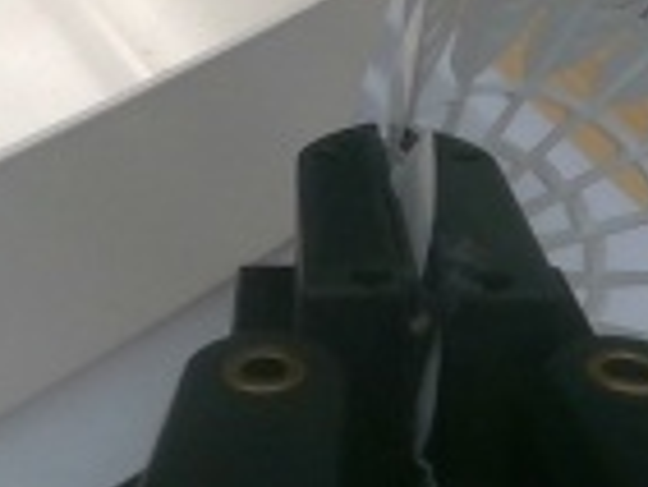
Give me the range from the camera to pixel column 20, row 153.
About 191 mm from the camera.

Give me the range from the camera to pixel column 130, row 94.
About 202 mm from the camera.

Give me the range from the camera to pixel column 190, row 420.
About 68 mm from the camera.

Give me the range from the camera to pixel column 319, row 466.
About 64 mm from the camera.

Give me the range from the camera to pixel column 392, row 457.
About 82 mm from the camera.

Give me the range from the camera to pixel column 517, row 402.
About 78 mm from the camera.

